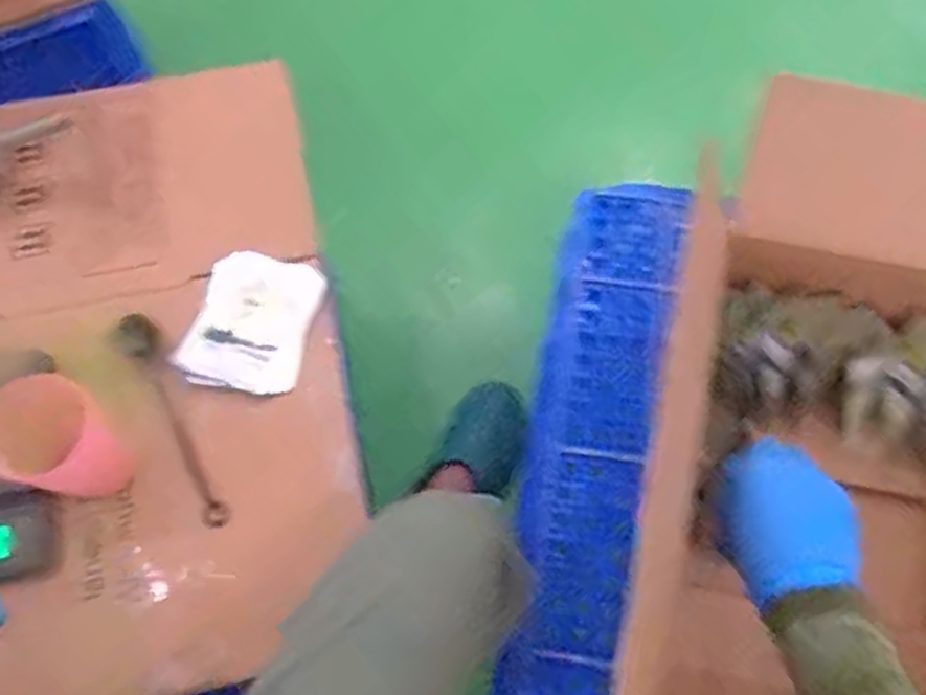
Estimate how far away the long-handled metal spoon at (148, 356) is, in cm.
72.3
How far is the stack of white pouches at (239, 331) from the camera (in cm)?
76.6
